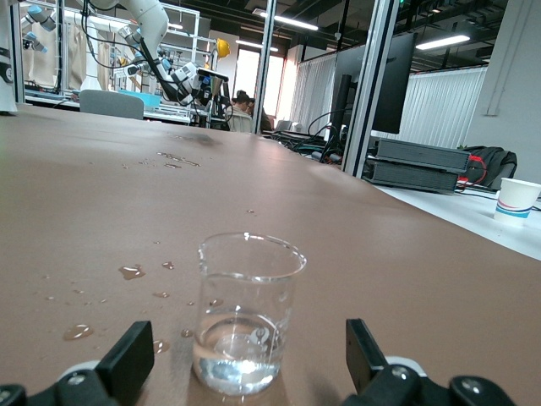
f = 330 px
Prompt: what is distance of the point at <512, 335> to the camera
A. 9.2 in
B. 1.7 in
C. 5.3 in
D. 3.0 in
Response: A. 9.2 in

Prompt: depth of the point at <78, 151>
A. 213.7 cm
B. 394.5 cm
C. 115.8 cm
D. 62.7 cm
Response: D. 62.7 cm

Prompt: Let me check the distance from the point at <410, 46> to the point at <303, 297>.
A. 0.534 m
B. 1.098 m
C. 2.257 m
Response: B. 1.098 m

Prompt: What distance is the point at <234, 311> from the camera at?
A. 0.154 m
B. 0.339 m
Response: A. 0.154 m

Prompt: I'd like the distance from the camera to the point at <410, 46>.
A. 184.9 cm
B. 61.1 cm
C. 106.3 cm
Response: C. 106.3 cm

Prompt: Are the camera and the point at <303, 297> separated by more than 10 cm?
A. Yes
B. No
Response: A. Yes

